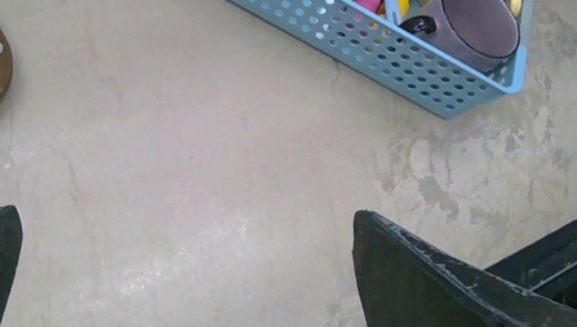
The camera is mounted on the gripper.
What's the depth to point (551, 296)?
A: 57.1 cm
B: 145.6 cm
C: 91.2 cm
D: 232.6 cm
A
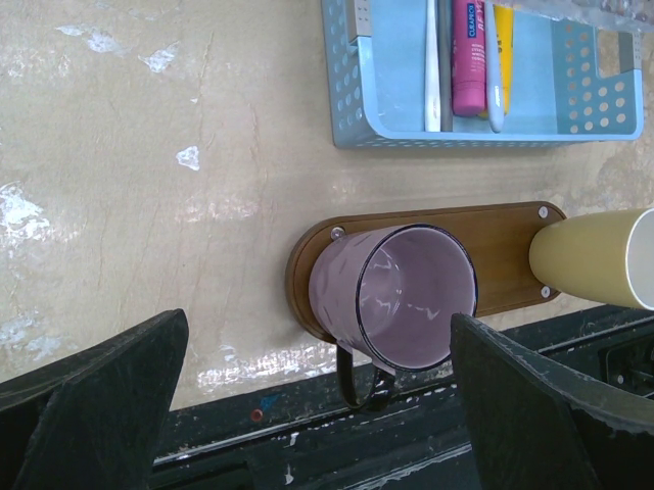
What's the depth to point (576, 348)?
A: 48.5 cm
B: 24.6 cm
A
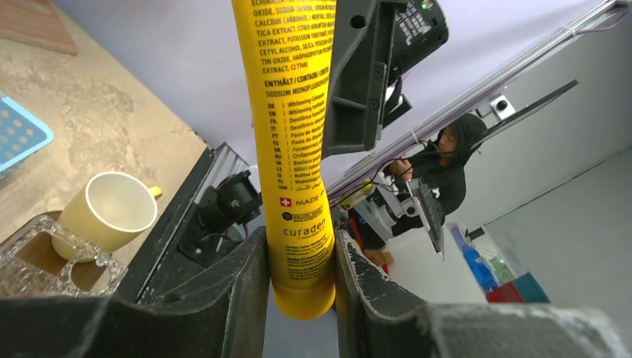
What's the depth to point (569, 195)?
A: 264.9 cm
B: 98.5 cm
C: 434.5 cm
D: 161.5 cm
A
